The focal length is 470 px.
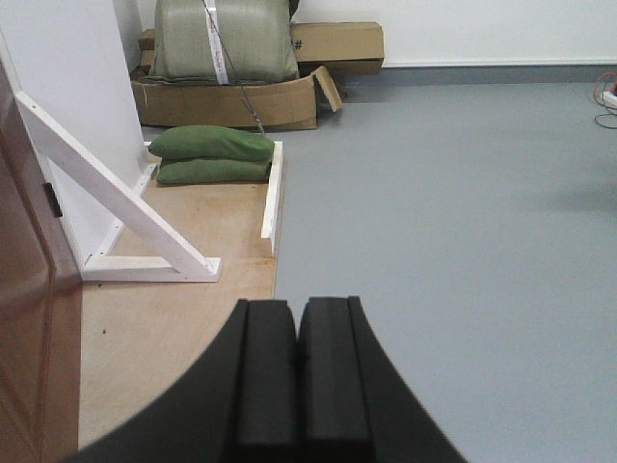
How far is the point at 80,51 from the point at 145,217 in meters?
0.55

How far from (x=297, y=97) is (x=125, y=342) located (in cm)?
135.4

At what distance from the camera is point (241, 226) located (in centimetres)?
165.1

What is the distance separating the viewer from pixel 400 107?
2511 millimetres

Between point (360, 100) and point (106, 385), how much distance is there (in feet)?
6.40

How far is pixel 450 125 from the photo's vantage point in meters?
2.30

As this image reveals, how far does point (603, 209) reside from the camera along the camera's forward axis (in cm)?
170.6

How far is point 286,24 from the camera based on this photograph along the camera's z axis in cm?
218.0

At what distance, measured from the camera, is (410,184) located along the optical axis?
73.97 inches

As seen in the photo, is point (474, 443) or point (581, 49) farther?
point (581, 49)

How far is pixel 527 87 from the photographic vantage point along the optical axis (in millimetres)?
2683

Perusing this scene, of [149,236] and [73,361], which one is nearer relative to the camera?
[73,361]

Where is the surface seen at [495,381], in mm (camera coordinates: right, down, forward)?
(467, 404, 1142)

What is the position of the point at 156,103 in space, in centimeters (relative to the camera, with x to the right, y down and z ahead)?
(-65.8, -50.1, 223.3)

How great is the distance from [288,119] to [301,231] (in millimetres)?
792

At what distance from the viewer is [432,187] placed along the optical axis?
1.85 m

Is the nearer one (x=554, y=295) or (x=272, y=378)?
(x=272, y=378)

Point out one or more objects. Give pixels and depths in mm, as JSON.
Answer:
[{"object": "white diagonal wooden brace", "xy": [115, 194], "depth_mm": 1256}, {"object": "strapped sack", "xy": [242, 39], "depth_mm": 2060}, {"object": "large reddish-brown glossy wooden door", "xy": [27, 318], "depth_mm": 875}]
